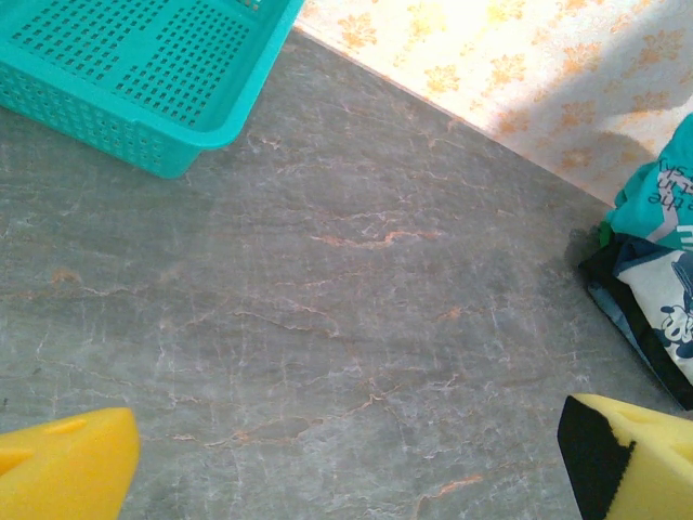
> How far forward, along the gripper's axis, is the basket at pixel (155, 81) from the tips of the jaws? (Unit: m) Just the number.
0.393
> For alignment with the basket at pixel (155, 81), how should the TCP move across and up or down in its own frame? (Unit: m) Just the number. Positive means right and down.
[-0.196, -0.049]
